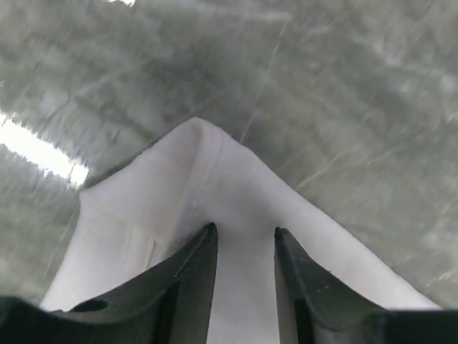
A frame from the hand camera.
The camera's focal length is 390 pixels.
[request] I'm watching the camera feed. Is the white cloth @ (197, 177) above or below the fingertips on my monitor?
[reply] Above.
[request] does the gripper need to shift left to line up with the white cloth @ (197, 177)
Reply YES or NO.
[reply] YES.
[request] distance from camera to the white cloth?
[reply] 14.3 cm.
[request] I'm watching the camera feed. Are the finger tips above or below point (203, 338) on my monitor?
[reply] Above.
